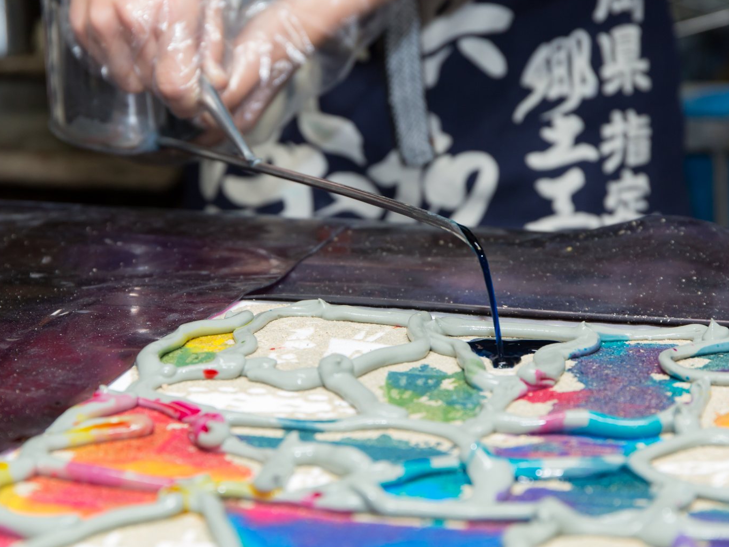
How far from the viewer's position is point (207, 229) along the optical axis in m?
1.30

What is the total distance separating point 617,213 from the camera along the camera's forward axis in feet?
4.69

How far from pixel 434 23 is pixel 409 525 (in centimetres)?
95

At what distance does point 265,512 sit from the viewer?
65cm

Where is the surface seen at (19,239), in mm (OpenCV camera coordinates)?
(-422, -41, 1257)

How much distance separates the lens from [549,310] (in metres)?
0.98

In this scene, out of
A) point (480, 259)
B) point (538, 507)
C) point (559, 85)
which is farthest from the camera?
point (559, 85)

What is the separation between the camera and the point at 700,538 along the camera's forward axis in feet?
1.97

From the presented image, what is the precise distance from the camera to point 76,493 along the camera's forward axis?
2.22 feet

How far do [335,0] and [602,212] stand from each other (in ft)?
1.56

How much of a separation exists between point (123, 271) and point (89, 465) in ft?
1.53

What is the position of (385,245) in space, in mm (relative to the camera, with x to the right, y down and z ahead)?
(25, -34, 1219)

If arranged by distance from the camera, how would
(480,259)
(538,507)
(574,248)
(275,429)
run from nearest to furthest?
(538,507)
(275,429)
(480,259)
(574,248)

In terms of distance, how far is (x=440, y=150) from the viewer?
1466 mm

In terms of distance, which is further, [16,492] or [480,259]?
[480,259]

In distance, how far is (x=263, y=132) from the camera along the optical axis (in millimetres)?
1376

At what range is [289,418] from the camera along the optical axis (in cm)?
79

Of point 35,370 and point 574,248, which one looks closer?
point 35,370

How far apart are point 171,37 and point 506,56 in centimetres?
50

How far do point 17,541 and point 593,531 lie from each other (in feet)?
1.16

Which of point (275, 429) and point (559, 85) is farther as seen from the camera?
point (559, 85)

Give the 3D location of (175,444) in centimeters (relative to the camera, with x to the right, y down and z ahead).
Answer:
(-14, 13, 75)

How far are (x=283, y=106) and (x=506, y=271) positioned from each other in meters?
0.44
